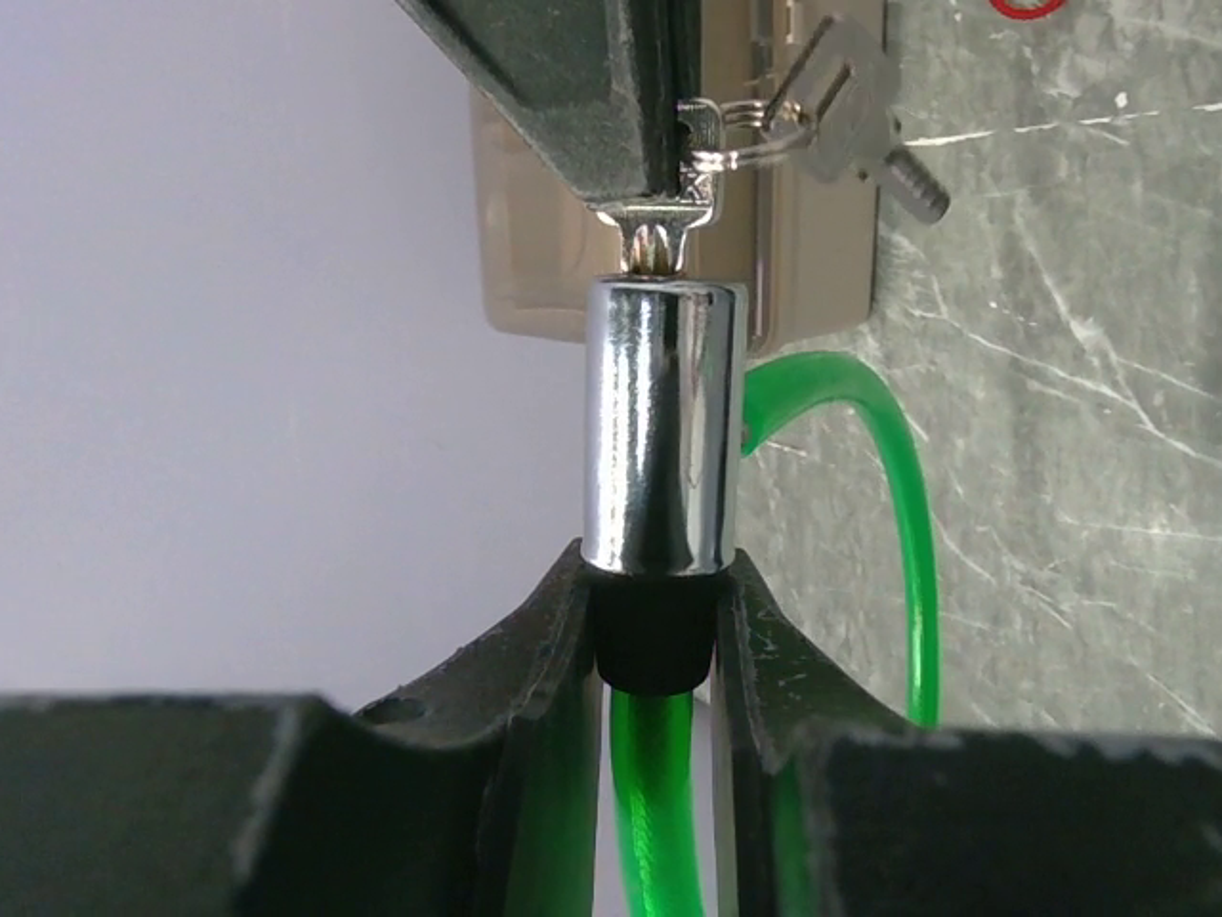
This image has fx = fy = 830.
what length is the chrome cylinder
Give it in centimetres.
At full length, the chrome cylinder measures close to 3.8 cm.
From this photo, how wide is the chrome cylinder? Give it in centimetres.
To grasp the chrome cylinder, the gripper must open about 2.0 cm.
What distance is the chrome cylinder from the camera at? Give it in centimetres.
From where the picture was taken, the chrome cylinder is about 10.1 cm away.
